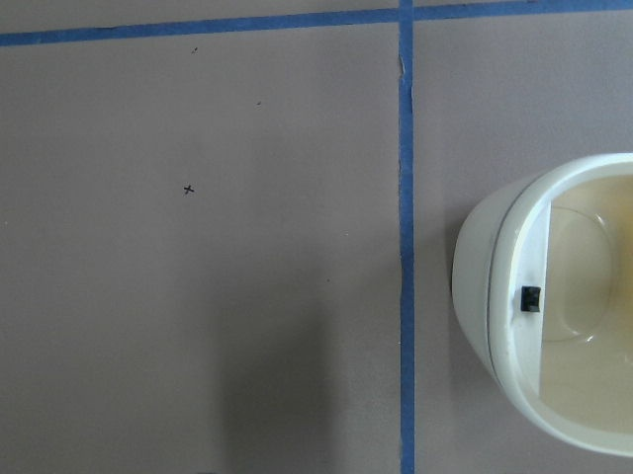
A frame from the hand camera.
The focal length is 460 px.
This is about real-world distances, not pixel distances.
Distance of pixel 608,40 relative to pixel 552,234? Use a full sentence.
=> The segment joining pixel 552,234 and pixel 608,40 has a length of 14.3 cm.
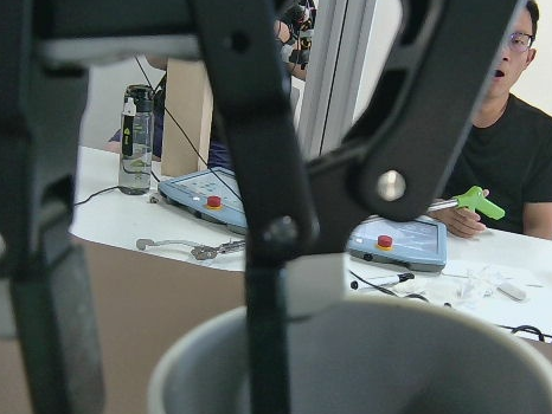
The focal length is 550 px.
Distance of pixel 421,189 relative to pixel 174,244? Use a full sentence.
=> The segment joining pixel 174,244 and pixel 421,189 has a length of 95.1 cm.
